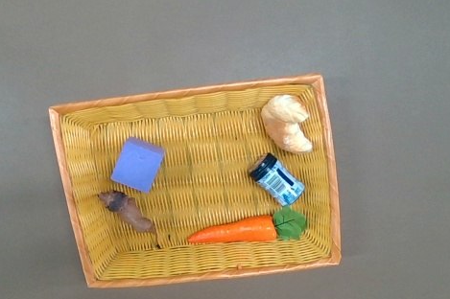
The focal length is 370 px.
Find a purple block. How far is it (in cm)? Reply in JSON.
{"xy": [141, 158], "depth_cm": 53.5}
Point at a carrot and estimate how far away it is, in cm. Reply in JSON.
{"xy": [253, 228], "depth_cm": 58.1}
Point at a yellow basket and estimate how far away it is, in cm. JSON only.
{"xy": [207, 127], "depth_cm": 58.6}
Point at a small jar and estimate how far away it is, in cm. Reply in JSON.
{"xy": [269, 172], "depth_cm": 55.3}
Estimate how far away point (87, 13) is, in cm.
56.8
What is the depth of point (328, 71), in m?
0.571
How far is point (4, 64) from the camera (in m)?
0.584
